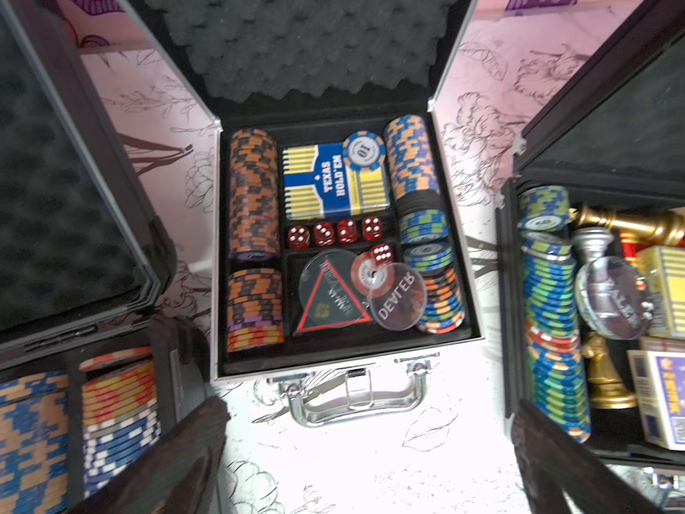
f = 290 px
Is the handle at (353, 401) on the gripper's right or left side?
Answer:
left
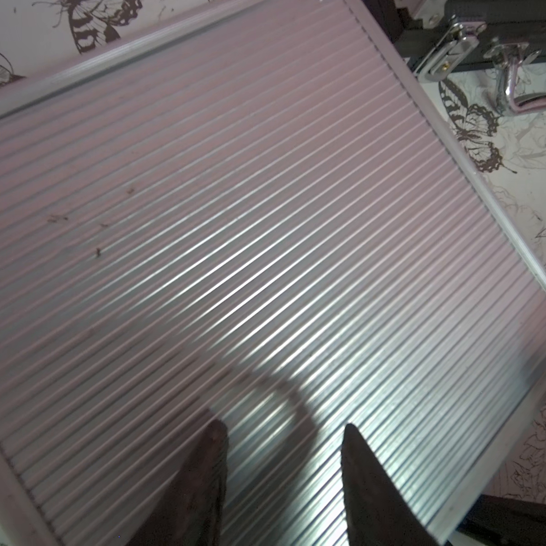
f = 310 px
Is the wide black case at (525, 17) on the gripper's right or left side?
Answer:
right
